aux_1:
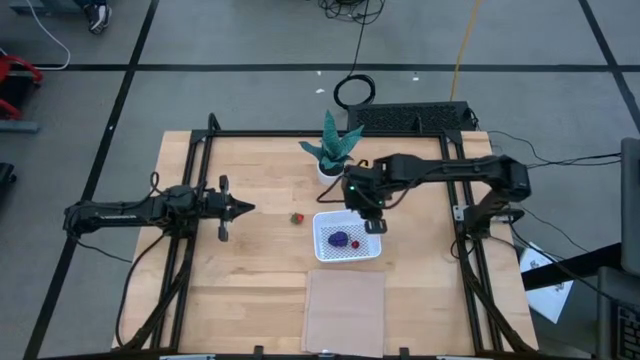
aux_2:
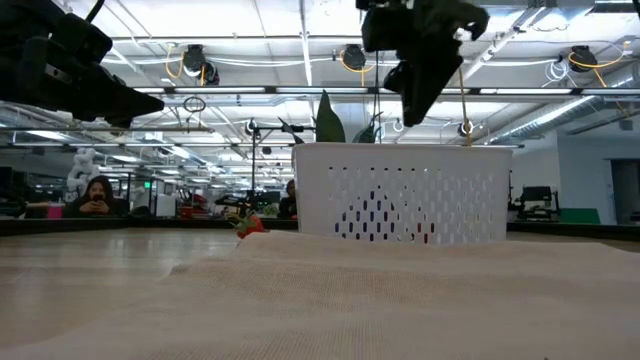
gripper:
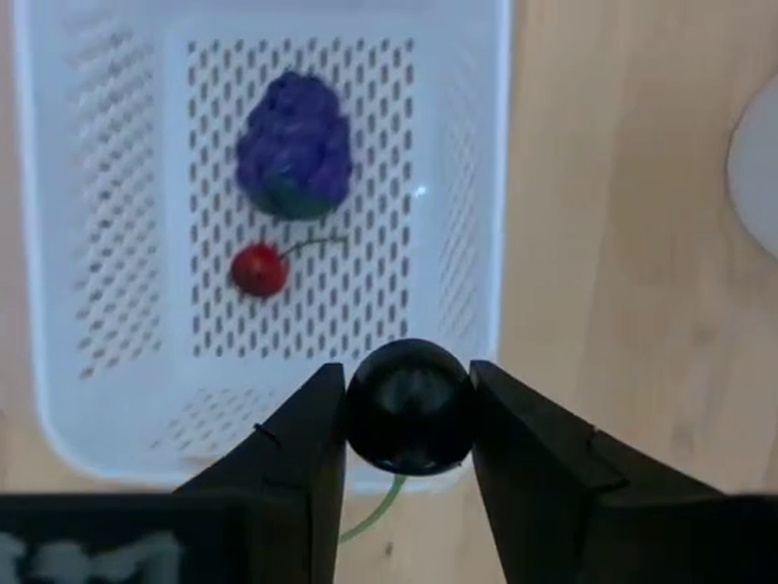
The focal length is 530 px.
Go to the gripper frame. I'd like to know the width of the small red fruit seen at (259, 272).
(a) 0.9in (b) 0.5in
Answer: a
